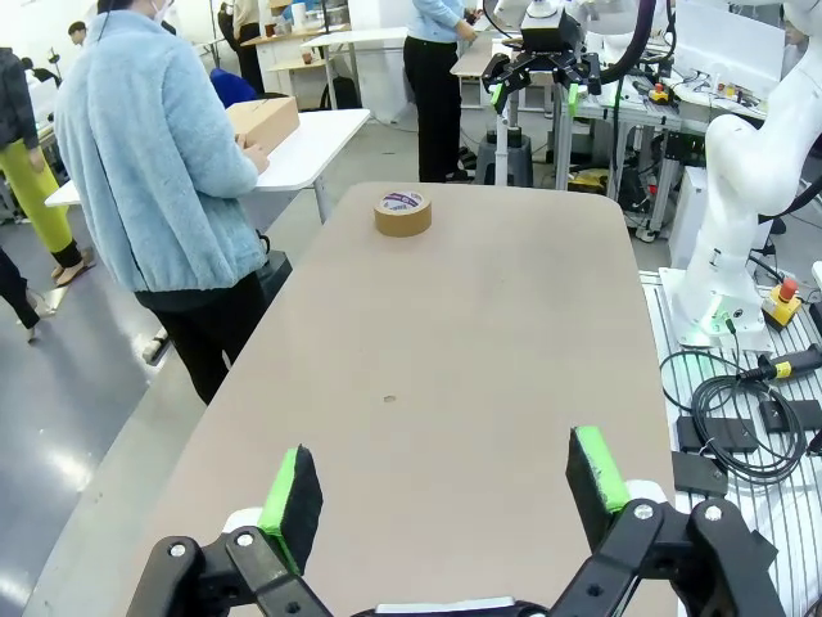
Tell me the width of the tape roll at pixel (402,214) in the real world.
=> I'd estimate 0.106 metres.
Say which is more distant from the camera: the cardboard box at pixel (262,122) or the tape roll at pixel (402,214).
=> The cardboard box sits farther back.
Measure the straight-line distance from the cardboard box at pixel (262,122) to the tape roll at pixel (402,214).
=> About 0.666 metres apart.
